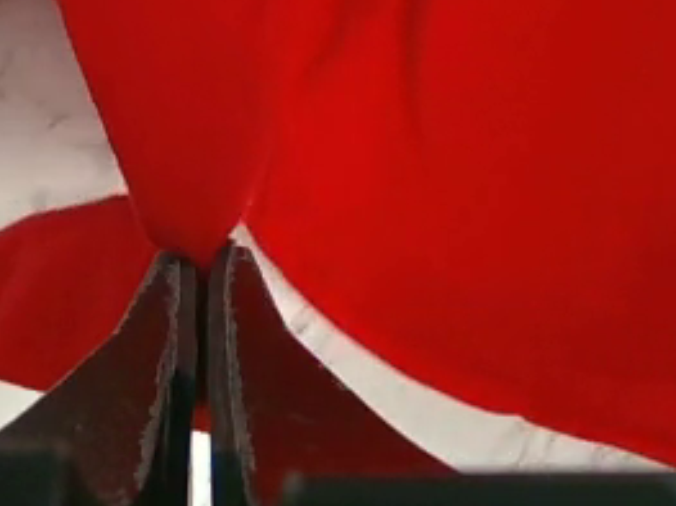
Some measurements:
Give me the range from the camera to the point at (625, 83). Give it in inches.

19.9 in.

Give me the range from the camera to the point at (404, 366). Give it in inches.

17.5 in.

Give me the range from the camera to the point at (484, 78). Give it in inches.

17.6 in.

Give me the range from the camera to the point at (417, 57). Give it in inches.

16.5 in.

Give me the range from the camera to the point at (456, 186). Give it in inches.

17.6 in.

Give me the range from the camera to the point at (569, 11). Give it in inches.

18.7 in.

